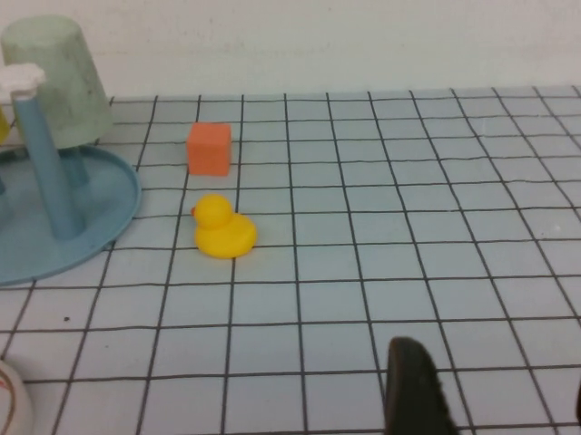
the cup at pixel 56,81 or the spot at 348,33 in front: cup at pixel 56,81
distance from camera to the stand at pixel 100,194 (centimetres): 44
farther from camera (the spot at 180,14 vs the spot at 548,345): spot at 180,14
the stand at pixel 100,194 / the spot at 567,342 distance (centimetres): 35
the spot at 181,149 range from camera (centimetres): 49
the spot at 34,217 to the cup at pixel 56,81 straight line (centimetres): 11
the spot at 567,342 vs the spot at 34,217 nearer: spot at 567,342
